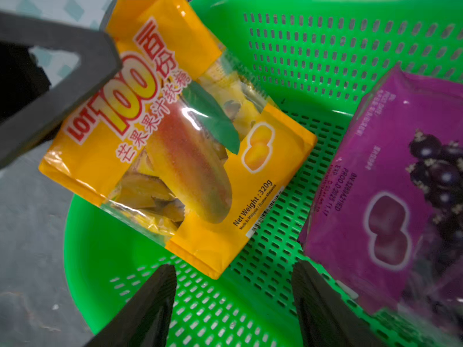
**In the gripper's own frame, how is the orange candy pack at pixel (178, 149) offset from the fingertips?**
Measured from the fingertips in the end effector's frame, the orange candy pack at pixel (178, 149) lies 3.7 cm to the left, 4.1 cm up and 5.7 cm forward.

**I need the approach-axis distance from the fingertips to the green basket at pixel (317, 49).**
Approx. 12.6 cm.

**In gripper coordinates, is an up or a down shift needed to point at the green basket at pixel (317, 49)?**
To aim directly at the green basket at pixel (317, 49), the end effector must shift, in its own frame, up.

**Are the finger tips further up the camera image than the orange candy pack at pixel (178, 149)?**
No.

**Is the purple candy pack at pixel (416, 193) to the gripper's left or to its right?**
I'd say right.

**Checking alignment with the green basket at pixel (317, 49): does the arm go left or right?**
Right, I think.

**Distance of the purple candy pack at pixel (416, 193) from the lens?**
That's 11.3 cm.

